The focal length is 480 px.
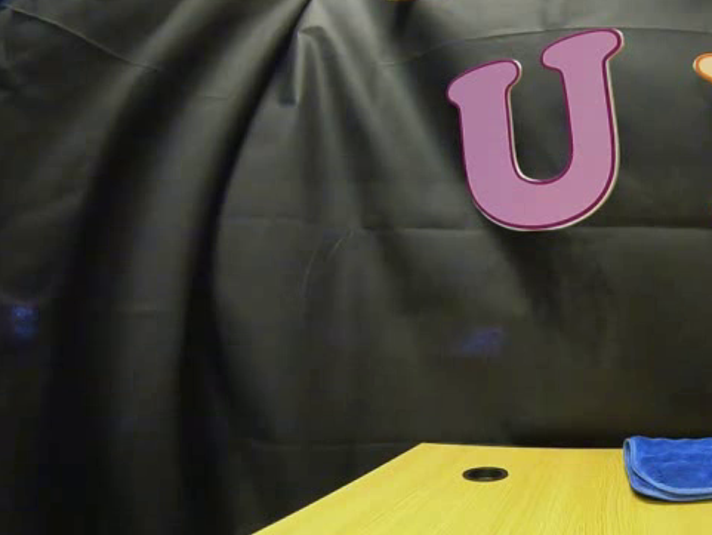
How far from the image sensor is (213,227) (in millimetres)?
660

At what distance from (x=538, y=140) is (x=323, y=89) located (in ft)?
1.197

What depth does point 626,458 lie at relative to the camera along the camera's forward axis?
1.420 feet

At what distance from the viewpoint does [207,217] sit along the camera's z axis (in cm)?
65.2

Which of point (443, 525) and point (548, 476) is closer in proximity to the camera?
point (443, 525)

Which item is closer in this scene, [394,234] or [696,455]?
[696,455]

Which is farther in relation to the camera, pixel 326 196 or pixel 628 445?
pixel 326 196

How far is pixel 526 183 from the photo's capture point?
0.608 meters

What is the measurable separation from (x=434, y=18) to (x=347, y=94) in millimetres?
227

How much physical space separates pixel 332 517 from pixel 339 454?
0.290 metres

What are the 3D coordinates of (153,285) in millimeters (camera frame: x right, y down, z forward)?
(-277, 13, 595)

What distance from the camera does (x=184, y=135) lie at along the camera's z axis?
641 mm

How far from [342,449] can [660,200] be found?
23.56 inches

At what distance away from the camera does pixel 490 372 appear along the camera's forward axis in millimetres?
636

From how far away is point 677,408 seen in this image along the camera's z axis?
0.480m

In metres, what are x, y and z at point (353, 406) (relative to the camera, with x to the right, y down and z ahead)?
(-0.013, 0.227, 0.679)

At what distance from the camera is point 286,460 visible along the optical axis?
63.8 cm

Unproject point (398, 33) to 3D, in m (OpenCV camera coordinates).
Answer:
(0.028, -0.488, 0.790)

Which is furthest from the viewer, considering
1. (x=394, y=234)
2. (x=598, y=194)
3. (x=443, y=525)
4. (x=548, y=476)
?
(x=394, y=234)

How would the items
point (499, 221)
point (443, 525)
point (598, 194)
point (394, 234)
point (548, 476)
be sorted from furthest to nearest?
point (394, 234) → point (499, 221) → point (598, 194) → point (548, 476) → point (443, 525)

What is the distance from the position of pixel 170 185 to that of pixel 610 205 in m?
0.598

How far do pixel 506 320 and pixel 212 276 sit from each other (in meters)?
0.422

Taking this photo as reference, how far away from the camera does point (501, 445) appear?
618mm
